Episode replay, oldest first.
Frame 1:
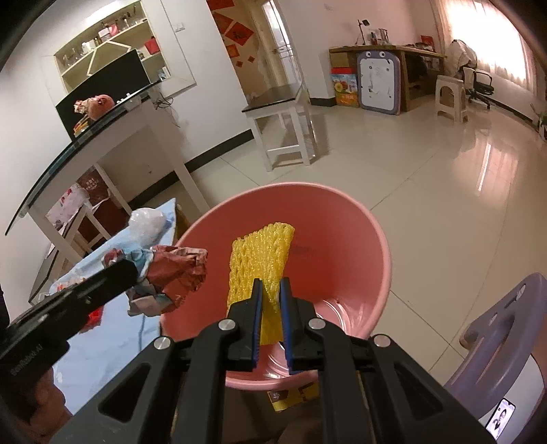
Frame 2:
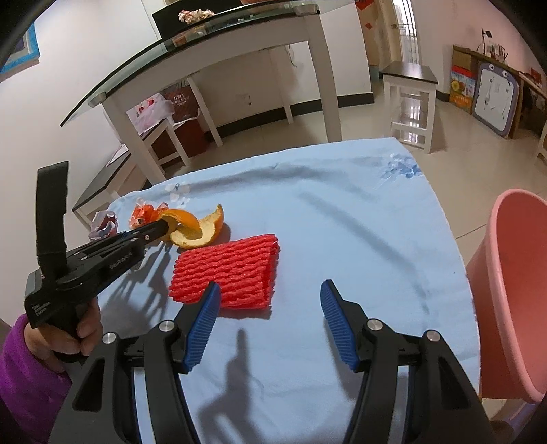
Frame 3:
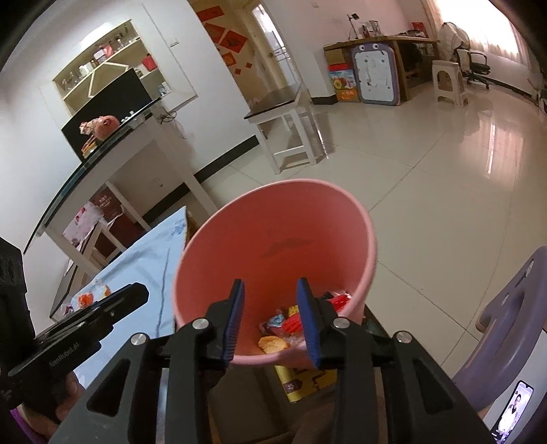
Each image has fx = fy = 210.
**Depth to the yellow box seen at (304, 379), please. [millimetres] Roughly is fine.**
286 mm

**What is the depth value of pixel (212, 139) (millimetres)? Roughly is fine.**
1741 mm

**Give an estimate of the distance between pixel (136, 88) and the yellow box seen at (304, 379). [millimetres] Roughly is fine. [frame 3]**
1781 mm

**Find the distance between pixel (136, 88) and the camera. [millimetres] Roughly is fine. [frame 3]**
1005 mm

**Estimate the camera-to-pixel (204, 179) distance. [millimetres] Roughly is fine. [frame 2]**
272 mm

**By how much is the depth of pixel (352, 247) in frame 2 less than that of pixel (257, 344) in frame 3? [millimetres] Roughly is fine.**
133 mm

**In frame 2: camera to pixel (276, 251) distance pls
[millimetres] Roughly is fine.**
173 mm

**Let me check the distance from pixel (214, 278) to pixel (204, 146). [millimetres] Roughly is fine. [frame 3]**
1768 mm

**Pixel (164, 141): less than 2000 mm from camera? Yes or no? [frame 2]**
yes

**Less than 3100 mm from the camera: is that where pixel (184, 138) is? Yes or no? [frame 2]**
yes

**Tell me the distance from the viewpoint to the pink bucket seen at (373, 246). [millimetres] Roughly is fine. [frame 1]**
170 mm

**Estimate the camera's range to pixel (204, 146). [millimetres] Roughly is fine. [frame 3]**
1733 mm

